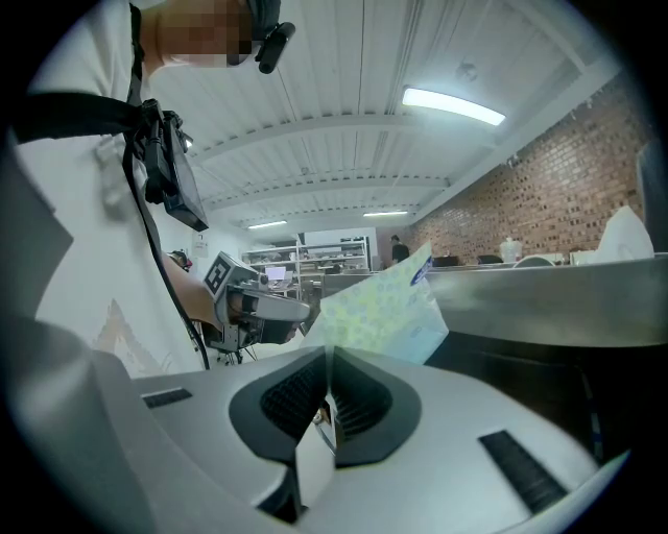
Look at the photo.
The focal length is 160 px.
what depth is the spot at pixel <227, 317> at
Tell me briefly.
The depth of the spot at pixel <227, 317> is 0.20 meters.
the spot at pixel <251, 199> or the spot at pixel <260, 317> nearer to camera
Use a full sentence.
Comparing the spot at pixel <251, 199> and the spot at pixel <260, 317>, the smaller distance from the camera belongs to the spot at pixel <260, 317>.
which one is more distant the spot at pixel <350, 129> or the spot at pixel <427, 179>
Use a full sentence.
Between the spot at pixel <350, 129> and the spot at pixel <427, 179>, the object deeper in the scene is the spot at pixel <427, 179>.
